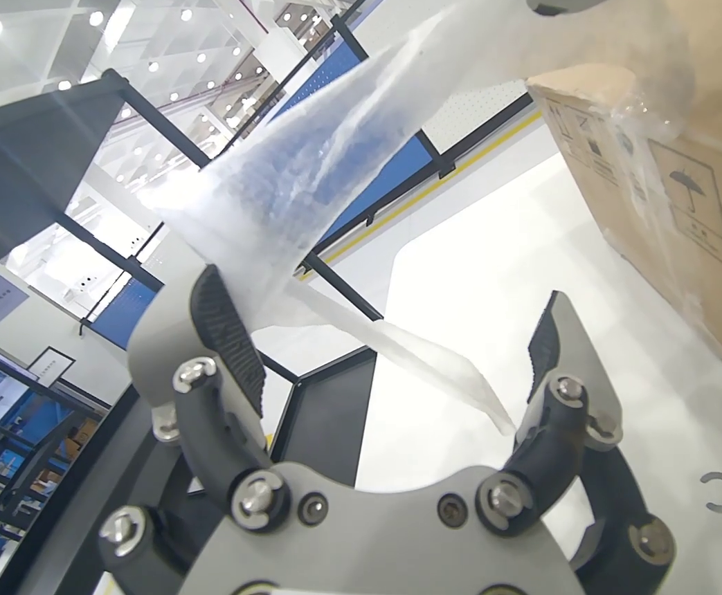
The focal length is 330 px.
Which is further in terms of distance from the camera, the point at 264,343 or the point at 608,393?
the point at 264,343

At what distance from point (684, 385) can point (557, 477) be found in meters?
0.190

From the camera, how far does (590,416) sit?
78 mm

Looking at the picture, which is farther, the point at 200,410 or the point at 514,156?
the point at 514,156

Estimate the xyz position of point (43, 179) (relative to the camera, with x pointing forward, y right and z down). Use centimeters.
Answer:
(50.3, -49.2, -18.1)

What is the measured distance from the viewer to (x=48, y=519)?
0.483 meters

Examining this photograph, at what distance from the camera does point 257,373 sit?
109mm

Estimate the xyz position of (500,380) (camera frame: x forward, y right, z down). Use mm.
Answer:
(269, 115, 69)

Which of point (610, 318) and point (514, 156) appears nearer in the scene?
point (610, 318)

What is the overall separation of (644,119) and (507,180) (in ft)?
5.685

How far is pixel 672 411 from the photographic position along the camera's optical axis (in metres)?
0.175

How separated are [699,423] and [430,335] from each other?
232 millimetres

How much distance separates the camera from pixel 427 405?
1.006 feet

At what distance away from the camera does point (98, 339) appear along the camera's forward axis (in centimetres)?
367.7

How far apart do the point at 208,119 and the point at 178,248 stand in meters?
3.482

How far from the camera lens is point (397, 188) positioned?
8.091 ft

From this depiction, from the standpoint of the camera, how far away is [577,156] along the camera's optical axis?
0.673ft
